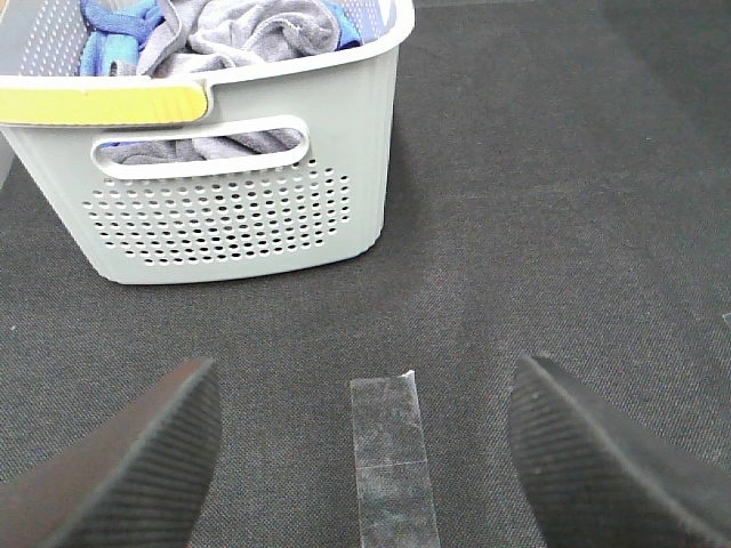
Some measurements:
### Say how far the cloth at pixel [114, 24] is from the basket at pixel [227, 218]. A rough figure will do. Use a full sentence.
A straight line from the cloth at pixel [114, 24] to the basket at pixel [227, 218] would be 254 mm long.

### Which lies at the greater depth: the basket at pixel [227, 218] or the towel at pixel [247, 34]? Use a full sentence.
Of the basket at pixel [227, 218] and the towel at pixel [247, 34], the more distant from the viewpoint is the towel.

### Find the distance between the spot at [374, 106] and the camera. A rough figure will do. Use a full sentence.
Measured from the camera, the spot at [374, 106] is 336 mm away.

